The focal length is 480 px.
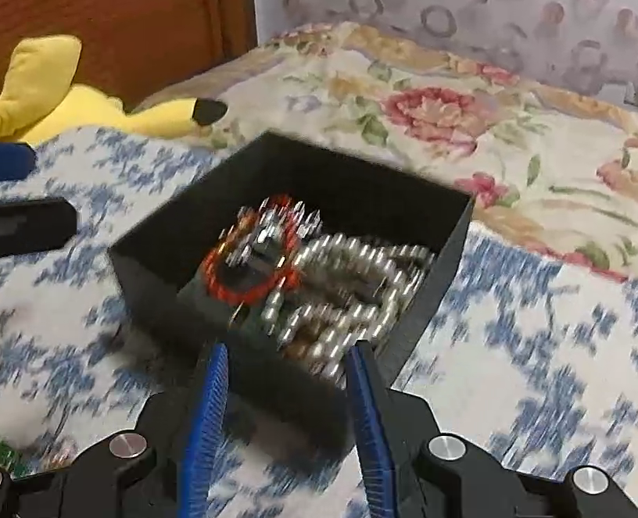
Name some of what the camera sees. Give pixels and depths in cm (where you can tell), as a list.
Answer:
- pearl necklace (352, 272)
- red cord bracelet (230, 267)
- yellow plush toy (46, 108): 58.4 cm
- black open box (414, 318)

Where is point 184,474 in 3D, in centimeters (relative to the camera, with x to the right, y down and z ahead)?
(-2.2, 3.7, 7.3)

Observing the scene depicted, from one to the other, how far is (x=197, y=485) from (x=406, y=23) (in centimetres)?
214.4

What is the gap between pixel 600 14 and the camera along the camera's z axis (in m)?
1.47

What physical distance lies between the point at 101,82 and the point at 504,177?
0.88 metres

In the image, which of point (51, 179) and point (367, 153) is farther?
point (367, 153)

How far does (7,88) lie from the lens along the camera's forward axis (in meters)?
0.52

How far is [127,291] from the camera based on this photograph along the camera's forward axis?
213mm

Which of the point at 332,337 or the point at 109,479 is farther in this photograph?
the point at 332,337

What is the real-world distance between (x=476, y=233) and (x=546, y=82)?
1.85 m

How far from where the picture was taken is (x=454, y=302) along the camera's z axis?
0.25 meters

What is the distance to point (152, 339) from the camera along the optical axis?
0.772ft

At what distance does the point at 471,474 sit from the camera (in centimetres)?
7.4

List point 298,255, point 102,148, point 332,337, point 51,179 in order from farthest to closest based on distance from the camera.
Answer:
point 102,148, point 51,179, point 298,255, point 332,337

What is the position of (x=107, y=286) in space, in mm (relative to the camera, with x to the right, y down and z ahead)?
(-124, 17, 264)

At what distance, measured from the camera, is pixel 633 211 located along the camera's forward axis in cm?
76.2

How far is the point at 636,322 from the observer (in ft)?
0.76

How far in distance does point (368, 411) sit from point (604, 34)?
2.03m
